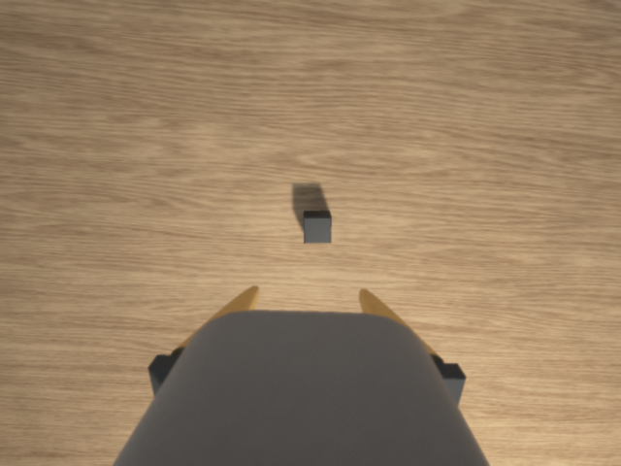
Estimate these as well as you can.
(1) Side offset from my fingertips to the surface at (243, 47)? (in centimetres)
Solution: 5.9 cm left to line up with the surface at (243, 47).
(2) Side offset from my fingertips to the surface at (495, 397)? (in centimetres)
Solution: 25.1 cm right to line up with the surface at (495, 397).
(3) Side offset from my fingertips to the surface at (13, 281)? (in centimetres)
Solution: 33.1 cm left to line up with the surface at (13, 281).
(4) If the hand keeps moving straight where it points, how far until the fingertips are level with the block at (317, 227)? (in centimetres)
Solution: Roughly 12.5 cm ahead of the tips.
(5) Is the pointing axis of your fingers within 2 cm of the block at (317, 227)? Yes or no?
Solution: Yes.
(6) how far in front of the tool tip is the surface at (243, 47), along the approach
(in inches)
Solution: 5.9 in along the approach axis.
